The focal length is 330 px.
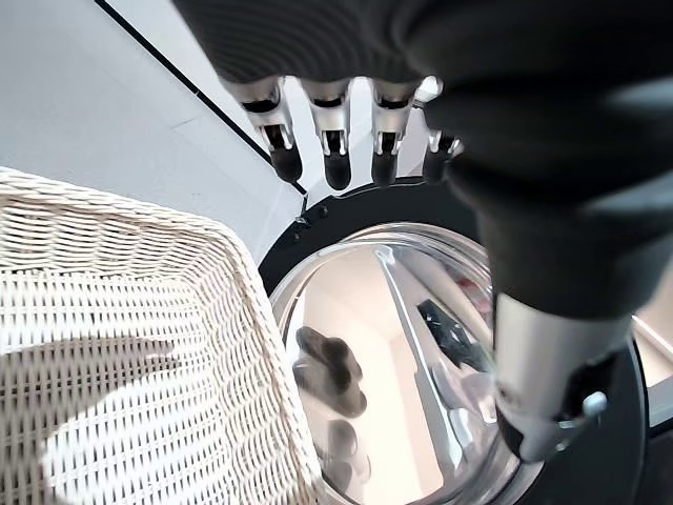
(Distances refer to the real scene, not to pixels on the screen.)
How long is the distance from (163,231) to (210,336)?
10.8 cm

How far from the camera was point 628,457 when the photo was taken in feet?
0.78

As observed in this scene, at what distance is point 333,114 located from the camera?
0.14 meters

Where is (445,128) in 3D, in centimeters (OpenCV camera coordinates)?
(1.9, -2.7, 6.2)

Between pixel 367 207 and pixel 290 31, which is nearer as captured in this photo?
pixel 290 31

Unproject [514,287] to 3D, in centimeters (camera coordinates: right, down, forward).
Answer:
(3.5, 0.3, 6.7)

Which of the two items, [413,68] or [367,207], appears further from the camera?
[367,207]

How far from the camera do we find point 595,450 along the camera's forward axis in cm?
24.8

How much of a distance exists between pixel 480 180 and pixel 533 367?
0.04 m

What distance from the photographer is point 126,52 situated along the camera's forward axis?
4.344 ft

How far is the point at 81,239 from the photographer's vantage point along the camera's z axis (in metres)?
0.25

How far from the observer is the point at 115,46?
1294mm

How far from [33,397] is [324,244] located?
0.29 meters

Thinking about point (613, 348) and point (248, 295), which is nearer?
point (613, 348)

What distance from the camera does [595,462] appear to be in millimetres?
246

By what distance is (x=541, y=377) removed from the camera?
0.243 feet

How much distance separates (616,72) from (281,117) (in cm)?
11.8

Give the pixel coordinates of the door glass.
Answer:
[400,348]
